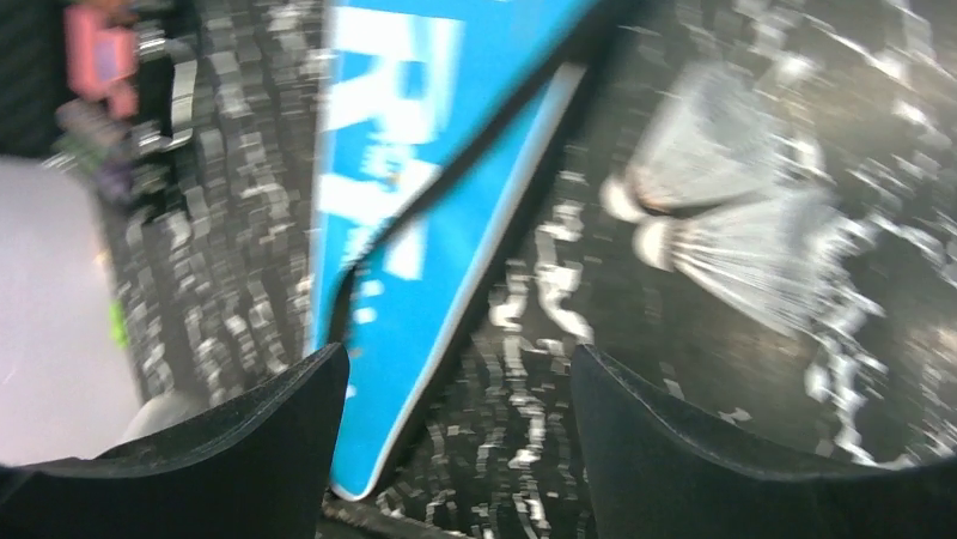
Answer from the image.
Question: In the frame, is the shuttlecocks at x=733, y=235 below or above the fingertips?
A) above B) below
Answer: A)

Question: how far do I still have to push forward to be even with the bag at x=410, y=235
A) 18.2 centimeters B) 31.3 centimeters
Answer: A)

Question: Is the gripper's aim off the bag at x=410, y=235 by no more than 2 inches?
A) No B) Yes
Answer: A)

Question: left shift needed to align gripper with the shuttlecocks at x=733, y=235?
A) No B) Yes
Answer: A)

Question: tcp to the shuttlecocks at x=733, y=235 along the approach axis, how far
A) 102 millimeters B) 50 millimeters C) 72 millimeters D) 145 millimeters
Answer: A)

